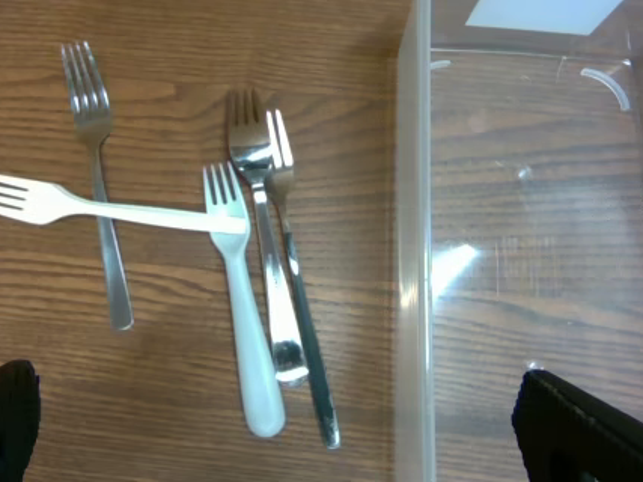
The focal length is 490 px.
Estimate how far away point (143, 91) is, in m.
0.328
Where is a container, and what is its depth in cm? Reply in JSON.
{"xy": [577, 97], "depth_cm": 32.7}
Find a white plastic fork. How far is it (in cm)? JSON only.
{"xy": [35, 202], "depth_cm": 30.5}
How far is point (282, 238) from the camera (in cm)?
30.3
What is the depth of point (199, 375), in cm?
28.4
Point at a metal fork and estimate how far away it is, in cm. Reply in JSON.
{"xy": [250, 145], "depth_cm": 30.8}
